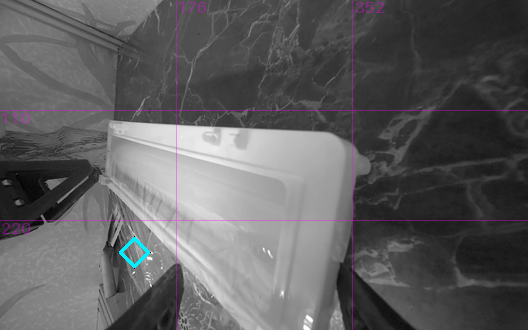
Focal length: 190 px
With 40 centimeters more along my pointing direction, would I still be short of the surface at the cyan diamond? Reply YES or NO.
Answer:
NO.
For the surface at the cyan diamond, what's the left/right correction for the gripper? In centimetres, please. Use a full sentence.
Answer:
Compared with the fingertips, the surface at the cyan diamond sits off to the side by 27.8 centimeters left.
